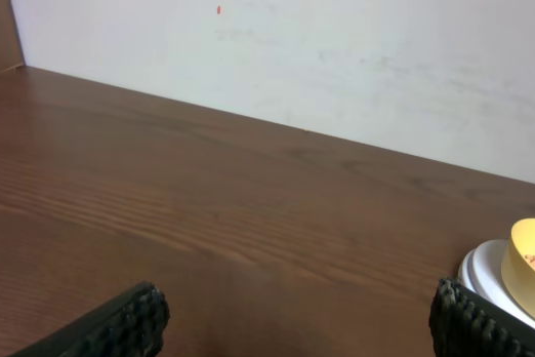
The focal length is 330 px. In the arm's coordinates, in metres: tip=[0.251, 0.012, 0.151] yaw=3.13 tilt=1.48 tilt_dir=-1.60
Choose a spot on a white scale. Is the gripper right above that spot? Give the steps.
White scale: pixel (480, 273)
Going straight down, the gripper lands: below the picture
Gap right in the picture: about 0.202 m
Gap up in the picture: about 0.167 m
Picture right, in the arm's axes = (cos(yaw), sin(yaw)) = (cos(3.13), sin(3.13)) = (-1.000, 0.012)
Picture up, in the arm's axes = (-sin(yaw), cos(yaw)) = (-0.012, -1.000)
Move = gap right * picture right + gap up * picture up = 0.202 * (-1.000, 0.012) + 0.167 * (-0.012, -1.000) = (-0.204, -0.165) m
New position = tip + move = (0.251, 0.012) + (-0.204, -0.165) = (0.047, -0.153) m
Length of the move = sqrt((-0.204)^2 + (-0.165)^2) = 0.262 m
Lined up (within 0.02 m)? 0.262 >= 0.02, so no
